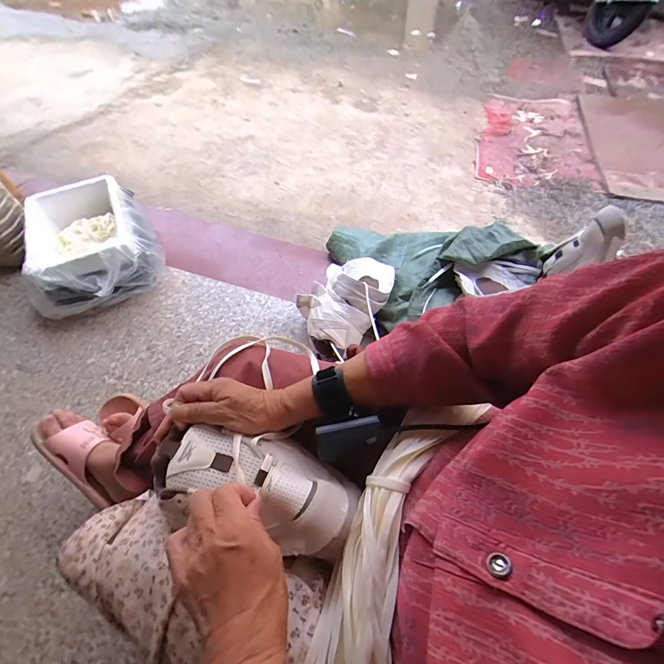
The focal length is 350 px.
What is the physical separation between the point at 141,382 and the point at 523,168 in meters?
1.891

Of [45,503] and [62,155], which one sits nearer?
[45,503]

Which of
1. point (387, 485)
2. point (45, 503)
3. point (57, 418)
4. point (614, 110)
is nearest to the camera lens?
point (387, 485)

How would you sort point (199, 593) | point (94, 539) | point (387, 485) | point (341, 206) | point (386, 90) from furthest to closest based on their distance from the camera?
point (386, 90) → point (341, 206) → point (94, 539) → point (387, 485) → point (199, 593)

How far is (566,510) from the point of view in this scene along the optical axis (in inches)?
7.66

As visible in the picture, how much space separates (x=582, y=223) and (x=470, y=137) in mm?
853

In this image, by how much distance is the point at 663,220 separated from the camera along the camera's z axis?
1431mm

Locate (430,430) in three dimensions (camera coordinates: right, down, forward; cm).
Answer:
(10.1, 10.1, 36.3)

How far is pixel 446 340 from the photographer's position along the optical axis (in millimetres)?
341

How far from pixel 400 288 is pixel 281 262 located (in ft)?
1.298

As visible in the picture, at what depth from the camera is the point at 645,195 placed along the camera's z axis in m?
1.517

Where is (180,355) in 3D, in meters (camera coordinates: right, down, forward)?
(-0.403, 0.062, 0.943)

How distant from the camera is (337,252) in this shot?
110.1 cm

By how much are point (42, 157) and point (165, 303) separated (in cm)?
120.3

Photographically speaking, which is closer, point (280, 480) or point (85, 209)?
point (280, 480)

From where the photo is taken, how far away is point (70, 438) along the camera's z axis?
642 mm

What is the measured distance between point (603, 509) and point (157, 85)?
9.054 ft

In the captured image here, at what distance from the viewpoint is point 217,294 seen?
3.479 ft

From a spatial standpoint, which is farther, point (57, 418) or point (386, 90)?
point (386, 90)

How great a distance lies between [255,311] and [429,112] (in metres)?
1.873

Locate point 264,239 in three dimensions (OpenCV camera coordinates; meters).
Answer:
(-0.229, -0.313, 1.205)

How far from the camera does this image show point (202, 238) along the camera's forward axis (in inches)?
48.31

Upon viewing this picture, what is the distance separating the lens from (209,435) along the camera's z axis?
0.372m
